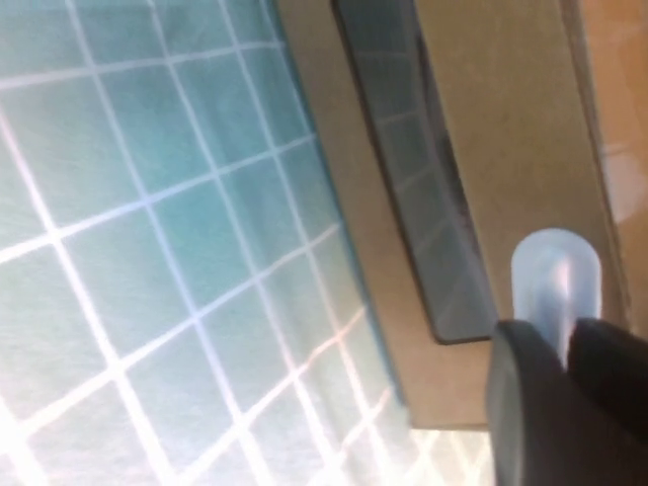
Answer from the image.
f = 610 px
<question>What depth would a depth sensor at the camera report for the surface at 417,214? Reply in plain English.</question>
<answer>I'd say 0.311 m.</answer>
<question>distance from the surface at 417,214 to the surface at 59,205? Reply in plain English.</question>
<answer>My estimate is 0.172 m.</answer>
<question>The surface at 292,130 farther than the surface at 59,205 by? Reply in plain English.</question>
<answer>0.111 m, approximately.</answer>
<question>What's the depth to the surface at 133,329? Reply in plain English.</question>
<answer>0.224 m from the camera.</answer>
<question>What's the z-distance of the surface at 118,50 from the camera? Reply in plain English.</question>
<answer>It's 0.241 m away.</answer>
